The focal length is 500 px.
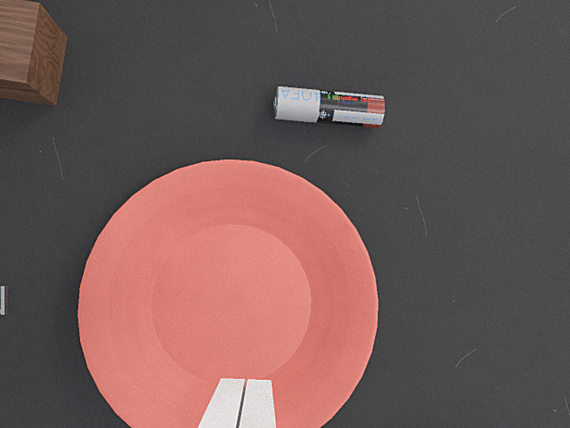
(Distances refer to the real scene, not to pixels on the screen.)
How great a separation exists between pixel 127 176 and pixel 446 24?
244 mm

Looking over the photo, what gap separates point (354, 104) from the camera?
32.2 cm

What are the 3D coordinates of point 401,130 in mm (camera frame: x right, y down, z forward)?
(80, -57, 346)

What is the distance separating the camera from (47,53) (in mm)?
302

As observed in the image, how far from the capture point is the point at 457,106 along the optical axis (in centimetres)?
35.1

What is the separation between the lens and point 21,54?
0.917 feet

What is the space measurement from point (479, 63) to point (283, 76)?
140mm

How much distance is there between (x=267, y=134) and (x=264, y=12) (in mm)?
84

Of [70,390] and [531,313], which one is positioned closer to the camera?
[70,390]

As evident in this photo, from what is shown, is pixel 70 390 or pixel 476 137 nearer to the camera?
pixel 70 390

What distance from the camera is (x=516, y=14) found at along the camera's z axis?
0.360 meters

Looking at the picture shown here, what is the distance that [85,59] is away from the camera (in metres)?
0.329

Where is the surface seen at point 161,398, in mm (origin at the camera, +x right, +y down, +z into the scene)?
(-76, 113, 307)

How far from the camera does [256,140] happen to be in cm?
33.6

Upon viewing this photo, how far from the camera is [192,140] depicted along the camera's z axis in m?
0.332

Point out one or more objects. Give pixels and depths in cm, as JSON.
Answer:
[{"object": "battery", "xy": [329, 107], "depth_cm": 32.1}, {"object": "block", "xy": [29, 53], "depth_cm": 28.0}, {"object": "plate", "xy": [227, 297], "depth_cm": 32.4}]

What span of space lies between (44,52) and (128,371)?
19.7 cm
